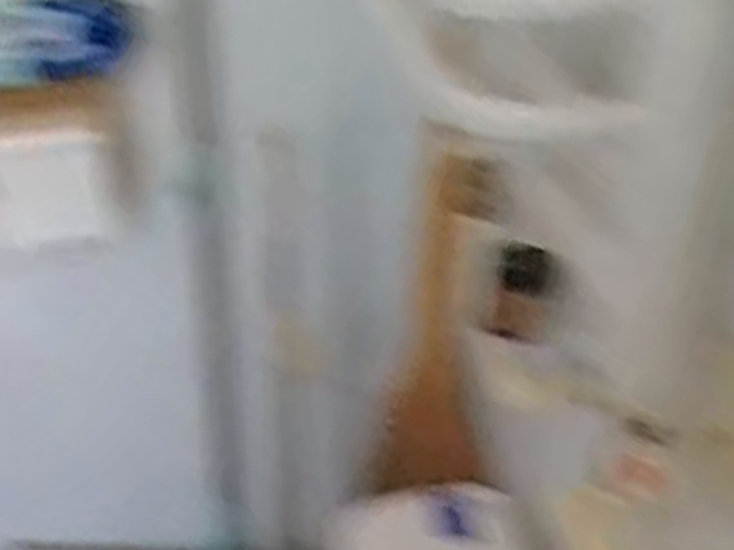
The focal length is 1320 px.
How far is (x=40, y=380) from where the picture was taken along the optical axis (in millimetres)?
1577

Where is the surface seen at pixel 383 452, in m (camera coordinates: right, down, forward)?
(0.019, 0.202, 1.501)

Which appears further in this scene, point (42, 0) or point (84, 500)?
point (84, 500)

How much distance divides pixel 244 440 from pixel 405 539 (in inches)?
15.44

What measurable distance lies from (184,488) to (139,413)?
114 mm

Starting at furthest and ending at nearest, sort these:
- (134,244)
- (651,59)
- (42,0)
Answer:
(134,244) → (42,0) → (651,59)

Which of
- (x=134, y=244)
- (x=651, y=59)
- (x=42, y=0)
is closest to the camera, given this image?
(x=651, y=59)

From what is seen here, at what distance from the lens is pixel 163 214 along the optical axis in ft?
4.994

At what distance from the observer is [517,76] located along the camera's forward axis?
847 mm

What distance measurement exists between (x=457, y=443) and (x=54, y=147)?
0.561 m

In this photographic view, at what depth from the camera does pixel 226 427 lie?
1601mm

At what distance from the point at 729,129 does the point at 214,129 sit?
849mm

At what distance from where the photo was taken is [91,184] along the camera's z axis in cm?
147.4

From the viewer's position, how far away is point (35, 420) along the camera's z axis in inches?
62.86

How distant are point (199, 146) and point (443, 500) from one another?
50.5 centimetres

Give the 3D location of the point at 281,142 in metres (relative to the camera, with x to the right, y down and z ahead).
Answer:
(-0.087, -0.132, 1.339)

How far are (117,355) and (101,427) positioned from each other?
0.329 ft

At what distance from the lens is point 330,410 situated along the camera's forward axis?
4.797 feet

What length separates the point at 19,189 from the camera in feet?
4.734

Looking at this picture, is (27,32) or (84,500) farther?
(84,500)

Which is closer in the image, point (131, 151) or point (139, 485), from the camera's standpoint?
point (131, 151)

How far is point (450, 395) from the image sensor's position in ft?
4.916

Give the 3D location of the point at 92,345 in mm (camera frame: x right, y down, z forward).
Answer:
(-332, 84, 1574)
